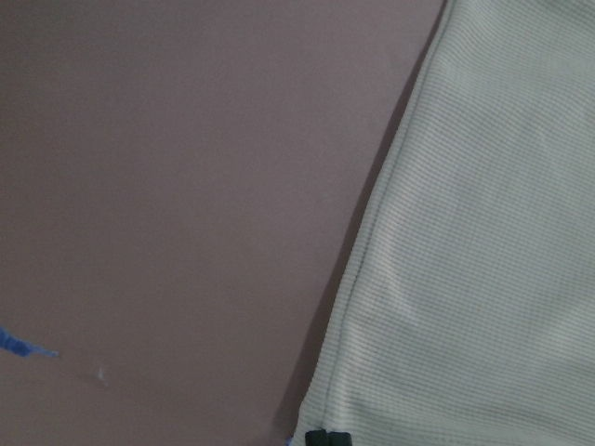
[request] What distance is there between the spot at pixel (x=422, y=398) and the spot at pixel (x=284, y=413), in cm? Answer in a sentence.
[reply] From the spot at pixel (x=422, y=398) to the spot at pixel (x=284, y=413) it is 5.7 centimeters.
[request] What's the depth of the spot at pixel (x=217, y=186) in this frame, in cm? Answer in a sentence.
[reply] Along the camera's viewing axis, the spot at pixel (x=217, y=186) is 16.8 centimeters out.
[request] Report the depth value at the spot at pixel (x=309, y=320). (Unit: cm) Answer in a sentence.
[reply] The photo places the spot at pixel (x=309, y=320) at a depth of 17.1 centimeters.
[request] Is the spot at pixel (x=272, y=398) less than 40 centimeters away from where the picture was taken?
[reply] yep
[request] How far is the spot at pixel (x=186, y=379) from me, looking through this camera, in cm? Answer in a sentence.
[reply] Measured from the camera, the spot at pixel (x=186, y=379) is 16.2 centimeters away.
[request] From the camera, how far is the spot at pixel (x=284, y=413), in cm? Answer in a sentence.
[reply] The estimated depth of the spot at pixel (x=284, y=413) from the camera is 16.7 centimeters.
[request] Compute the norm of the vector from the spot at pixel (x=309, y=320) to the spot at pixel (x=272, y=398). (Unit: cm) Reply in plain English.
[reply] Straight-line distance, the spot at pixel (x=309, y=320) to the spot at pixel (x=272, y=398): 3.3 centimeters.
[request] What's the distance from my viewpoint to the spot at pixel (x=22, y=178), in cm? Answer in a sentence.
[reply] From the viewpoint of this photo, the spot at pixel (x=22, y=178) is 15.6 centimeters away.
